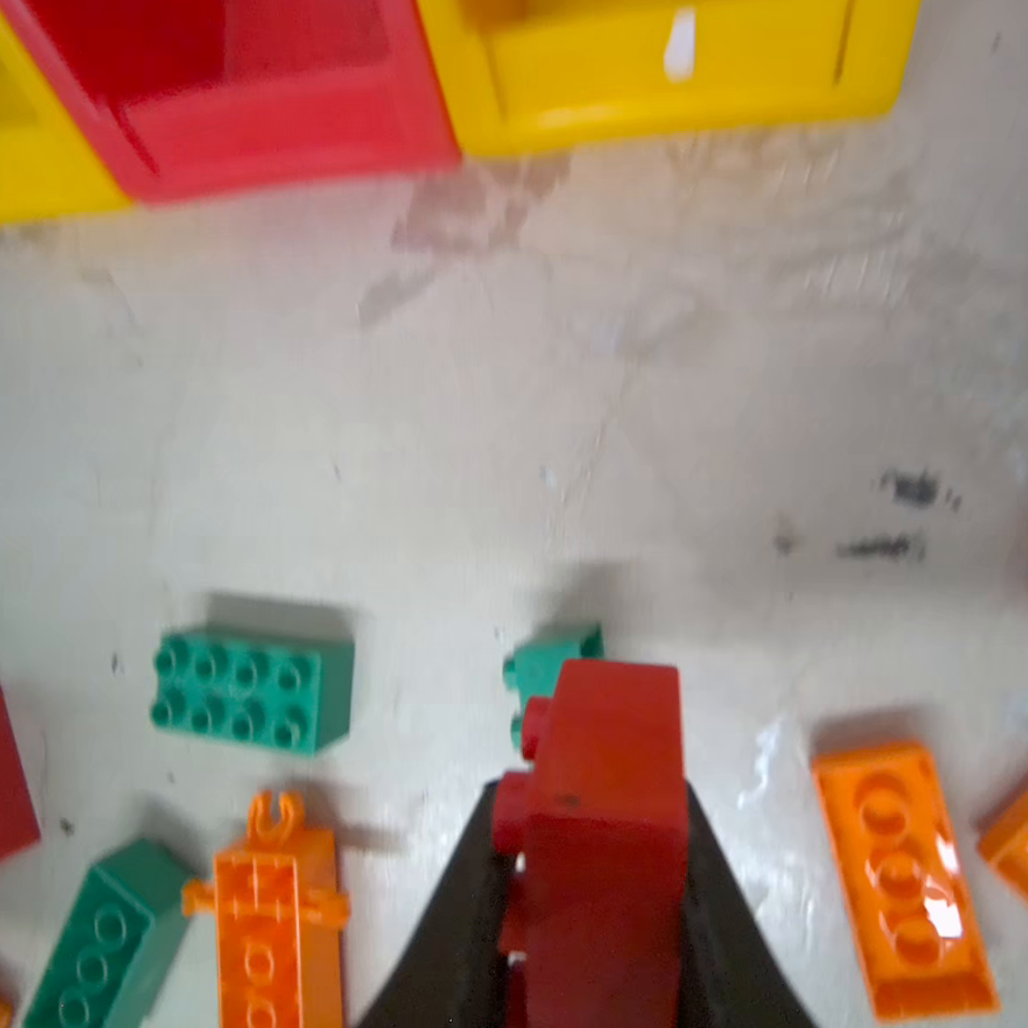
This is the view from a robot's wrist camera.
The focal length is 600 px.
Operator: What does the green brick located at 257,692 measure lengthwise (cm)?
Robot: 6.6 centimetres
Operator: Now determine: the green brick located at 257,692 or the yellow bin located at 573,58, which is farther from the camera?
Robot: the green brick
